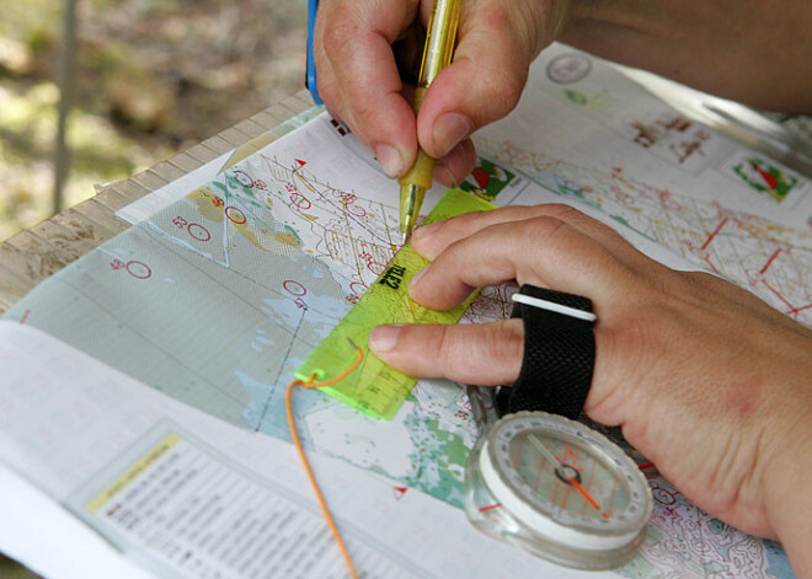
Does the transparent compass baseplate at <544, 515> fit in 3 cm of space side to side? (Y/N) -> N
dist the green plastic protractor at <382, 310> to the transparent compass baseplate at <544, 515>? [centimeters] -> 10.5 cm
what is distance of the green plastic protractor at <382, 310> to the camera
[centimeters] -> 40.2 cm
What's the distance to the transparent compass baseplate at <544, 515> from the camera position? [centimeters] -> 33.3 cm
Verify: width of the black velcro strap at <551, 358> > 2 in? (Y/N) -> N
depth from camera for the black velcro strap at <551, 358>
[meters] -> 0.366 m
